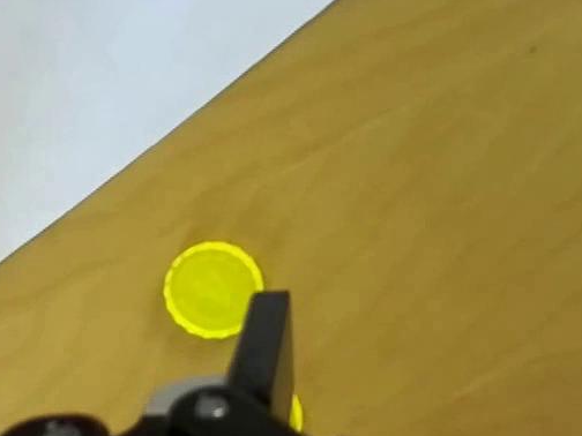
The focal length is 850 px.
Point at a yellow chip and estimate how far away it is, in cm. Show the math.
Location: (213, 280)
Edge pixels: (187, 330), (234, 245)
Span in the image = sqrt((234 - 187)^2 + (330 - 245)^2) = 97 px
True span: about 3.2 cm
Depth = focal length * true span / span in the image = 850 * 3.2 / 97 = 28.0 cm
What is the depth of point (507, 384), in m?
0.288
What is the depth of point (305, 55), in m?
0.268
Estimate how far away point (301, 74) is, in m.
0.269
